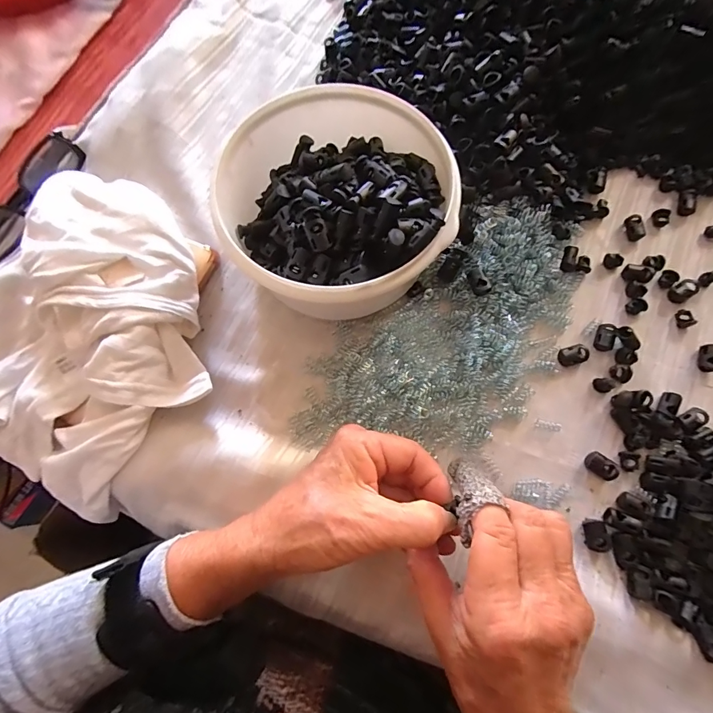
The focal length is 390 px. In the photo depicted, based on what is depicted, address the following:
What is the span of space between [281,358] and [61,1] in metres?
0.474

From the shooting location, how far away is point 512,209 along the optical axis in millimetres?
298

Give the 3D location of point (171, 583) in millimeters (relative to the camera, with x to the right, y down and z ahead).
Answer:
(-95, 116, 199)

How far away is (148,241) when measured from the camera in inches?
10.98

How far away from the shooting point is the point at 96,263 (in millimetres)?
266

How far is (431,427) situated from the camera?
0.281m

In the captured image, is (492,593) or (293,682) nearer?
(492,593)

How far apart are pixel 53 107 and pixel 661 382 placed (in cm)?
58.4

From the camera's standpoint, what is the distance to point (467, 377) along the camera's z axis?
28.5 cm

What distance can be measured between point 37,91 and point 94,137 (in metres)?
0.096

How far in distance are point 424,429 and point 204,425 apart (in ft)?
0.521

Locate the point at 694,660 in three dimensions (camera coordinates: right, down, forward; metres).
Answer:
(0.207, 0.186, 0.238)

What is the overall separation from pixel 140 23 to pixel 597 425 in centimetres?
58.5

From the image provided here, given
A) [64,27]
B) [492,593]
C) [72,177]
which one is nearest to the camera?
[492,593]

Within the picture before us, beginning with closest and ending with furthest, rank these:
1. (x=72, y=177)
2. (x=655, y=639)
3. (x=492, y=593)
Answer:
(x=492, y=593)
(x=655, y=639)
(x=72, y=177)

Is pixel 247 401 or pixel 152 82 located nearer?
pixel 247 401

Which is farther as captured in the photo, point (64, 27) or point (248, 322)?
point (64, 27)

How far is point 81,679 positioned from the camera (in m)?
0.201

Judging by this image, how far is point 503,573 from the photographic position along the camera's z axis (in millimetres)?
181

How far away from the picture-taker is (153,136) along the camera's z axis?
0.339 metres

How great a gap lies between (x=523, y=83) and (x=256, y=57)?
0.829 feet

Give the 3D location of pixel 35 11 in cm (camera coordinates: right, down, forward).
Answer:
(-33.8, -36.4, 41.0)

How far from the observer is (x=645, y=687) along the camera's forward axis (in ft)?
0.782
